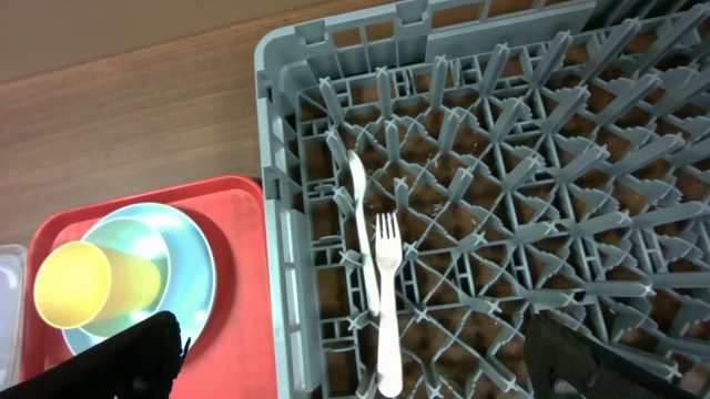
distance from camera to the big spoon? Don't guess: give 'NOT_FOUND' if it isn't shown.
NOT_FOUND
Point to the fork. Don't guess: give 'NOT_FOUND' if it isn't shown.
column 386, row 289
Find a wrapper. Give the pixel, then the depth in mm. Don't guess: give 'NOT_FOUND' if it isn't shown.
NOT_FOUND
